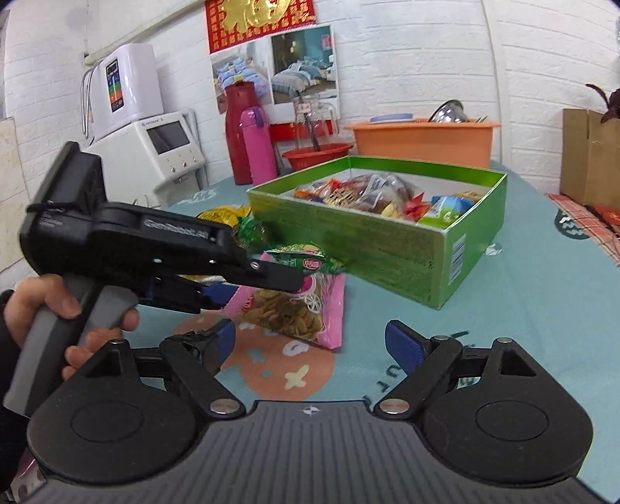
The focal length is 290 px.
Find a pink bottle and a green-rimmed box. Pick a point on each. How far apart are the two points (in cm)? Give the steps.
Pink bottle: pixel (255, 125), depth ~ 60.4 cm
Green-rimmed box: pixel (421, 263), depth ~ 20.3 cm
Gap in the image plane ~ 36.2 cm
Depth gap = 60.4 - 20.3 = 40.1 cm
Straight-line distance = sqrt(gap in the image plane**2 + depth gap**2) = sqrt(36.2**2 + 40.1**2) = 54.0 cm
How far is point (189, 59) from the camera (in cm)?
75.0
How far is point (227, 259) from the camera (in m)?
0.145
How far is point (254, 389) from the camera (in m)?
0.172
